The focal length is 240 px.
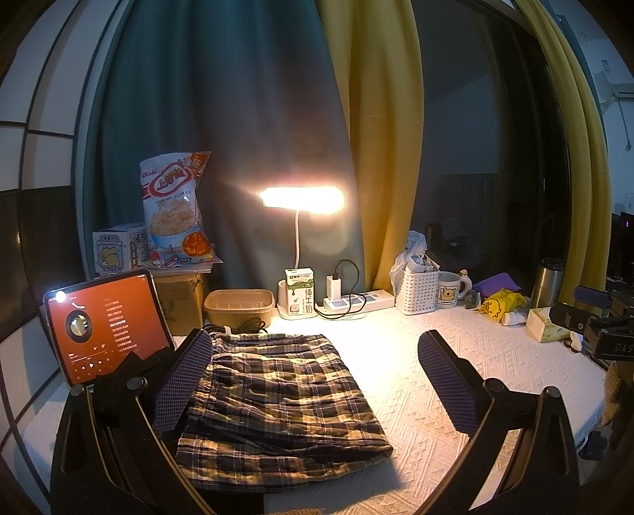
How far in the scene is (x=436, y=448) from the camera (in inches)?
8.50

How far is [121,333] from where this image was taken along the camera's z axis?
0.323 meters

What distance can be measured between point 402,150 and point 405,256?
10.93 inches

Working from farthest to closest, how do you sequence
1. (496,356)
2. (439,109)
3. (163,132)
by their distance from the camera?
1. (439,109)
2. (163,132)
3. (496,356)

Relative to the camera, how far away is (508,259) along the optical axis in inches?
34.70

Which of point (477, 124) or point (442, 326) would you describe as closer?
point (442, 326)

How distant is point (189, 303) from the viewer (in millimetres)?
455

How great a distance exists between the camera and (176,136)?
49.3 cm

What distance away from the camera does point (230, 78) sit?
43.4 cm

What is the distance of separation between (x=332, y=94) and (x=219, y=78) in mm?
283

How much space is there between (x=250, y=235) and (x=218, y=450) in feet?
1.557

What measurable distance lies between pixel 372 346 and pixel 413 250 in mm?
302

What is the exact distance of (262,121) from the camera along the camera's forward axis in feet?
1.563

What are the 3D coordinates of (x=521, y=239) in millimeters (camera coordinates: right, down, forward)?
(953, -111, 826)

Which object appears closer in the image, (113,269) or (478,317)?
(113,269)

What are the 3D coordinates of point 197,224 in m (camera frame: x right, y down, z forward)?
(-0.271, -0.089, 0.516)

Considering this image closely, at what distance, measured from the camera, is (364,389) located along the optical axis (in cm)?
35.0

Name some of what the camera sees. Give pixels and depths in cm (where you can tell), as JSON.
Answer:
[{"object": "tablet", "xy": [107, 324]}, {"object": "pants", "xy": [277, 392], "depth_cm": 29.2}]
